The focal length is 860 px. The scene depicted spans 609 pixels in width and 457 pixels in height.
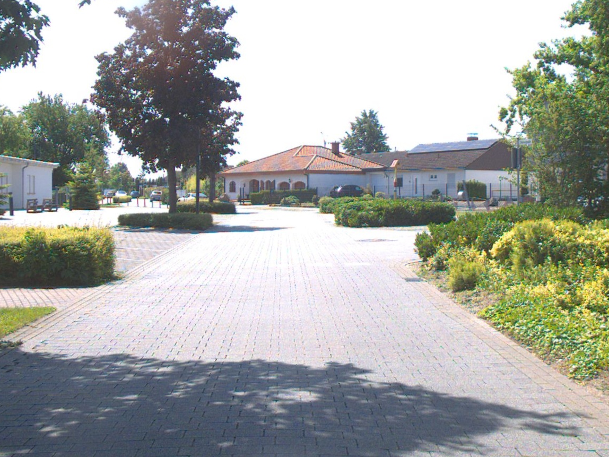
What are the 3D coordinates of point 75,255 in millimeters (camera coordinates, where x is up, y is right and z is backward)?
(-420, -3782, -14117)

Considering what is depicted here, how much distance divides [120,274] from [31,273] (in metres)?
2.27

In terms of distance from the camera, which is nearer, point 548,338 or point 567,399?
point 567,399

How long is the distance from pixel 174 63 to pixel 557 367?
93.4 ft

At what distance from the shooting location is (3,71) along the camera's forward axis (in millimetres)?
9117

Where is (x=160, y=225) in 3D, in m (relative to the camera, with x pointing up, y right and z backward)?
(0.11, -5.83, -34.64)

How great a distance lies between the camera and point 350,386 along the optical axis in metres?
6.66

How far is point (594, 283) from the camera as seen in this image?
9.86 metres

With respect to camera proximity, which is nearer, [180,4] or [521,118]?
[521,118]

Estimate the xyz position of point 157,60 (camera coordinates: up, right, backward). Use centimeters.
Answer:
(647, -594, -3441)

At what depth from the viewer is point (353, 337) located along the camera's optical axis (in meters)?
8.85

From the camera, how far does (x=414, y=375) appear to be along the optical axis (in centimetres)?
718

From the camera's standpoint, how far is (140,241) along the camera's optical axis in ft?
84.9

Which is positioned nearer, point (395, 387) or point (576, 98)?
point (395, 387)

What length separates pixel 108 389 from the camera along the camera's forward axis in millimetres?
6738

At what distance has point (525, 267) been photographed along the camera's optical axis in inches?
468

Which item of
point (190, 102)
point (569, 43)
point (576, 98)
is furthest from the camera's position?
point (190, 102)

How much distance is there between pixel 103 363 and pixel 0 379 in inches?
39.1

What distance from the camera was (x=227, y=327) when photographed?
9725mm

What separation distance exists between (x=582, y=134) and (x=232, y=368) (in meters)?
22.9

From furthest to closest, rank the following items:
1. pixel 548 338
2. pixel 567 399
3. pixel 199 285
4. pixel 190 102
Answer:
pixel 190 102, pixel 199 285, pixel 548 338, pixel 567 399

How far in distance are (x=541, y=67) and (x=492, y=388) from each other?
25.3 m

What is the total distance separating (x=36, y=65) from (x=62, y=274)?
6351mm
